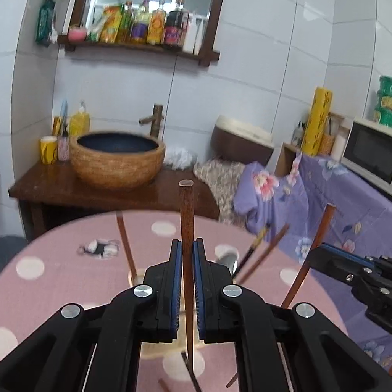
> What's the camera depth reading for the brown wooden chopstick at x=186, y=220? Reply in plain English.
The camera is separated from the brown wooden chopstick at x=186, y=220 by 4.5 in.
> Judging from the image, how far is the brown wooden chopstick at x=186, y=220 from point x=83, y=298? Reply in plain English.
The direct distance between the brown wooden chopstick at x=186, y=220 and point x=83, y=298 works out to 15.6 in.
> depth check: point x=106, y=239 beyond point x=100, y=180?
No
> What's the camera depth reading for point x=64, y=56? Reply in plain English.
The image puts point x=64, y=56 at a depth of 33.7 in.
